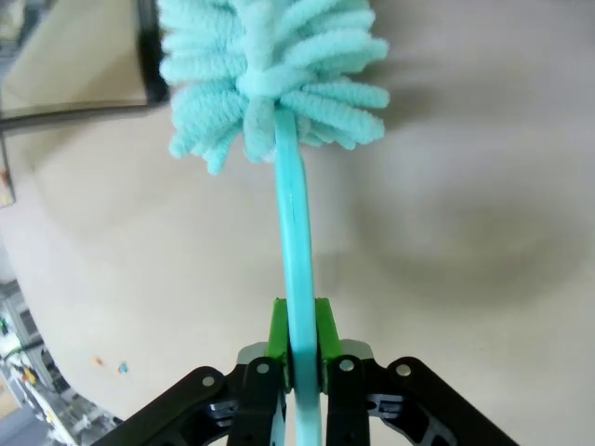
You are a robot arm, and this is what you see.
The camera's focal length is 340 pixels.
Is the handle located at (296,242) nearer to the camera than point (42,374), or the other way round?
the handle located at (296,242)
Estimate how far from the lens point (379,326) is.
19.6 centimeters
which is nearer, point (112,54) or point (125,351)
point (112,54)
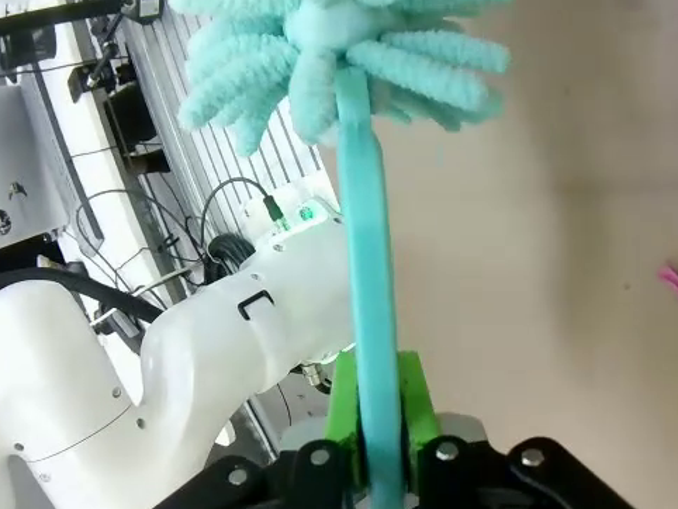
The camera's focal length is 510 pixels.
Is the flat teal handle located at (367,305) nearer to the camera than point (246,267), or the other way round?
the flat teal handle located at (367,305)
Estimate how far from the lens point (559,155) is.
23.4 centimeters
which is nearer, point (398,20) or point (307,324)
point (398,20)
